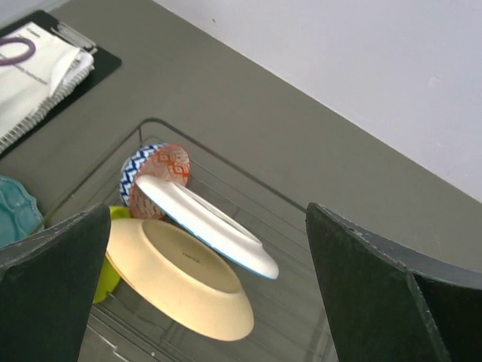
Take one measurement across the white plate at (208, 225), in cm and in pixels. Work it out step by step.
Real size ≈ 18.7 cm
Edge pixels: (140, 175), (278, 273)
Size in the image = √((278 - 140)² + (273 - 175)²) = 169 px
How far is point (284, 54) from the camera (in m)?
0.686
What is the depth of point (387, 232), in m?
0.592
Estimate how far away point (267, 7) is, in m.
0.633
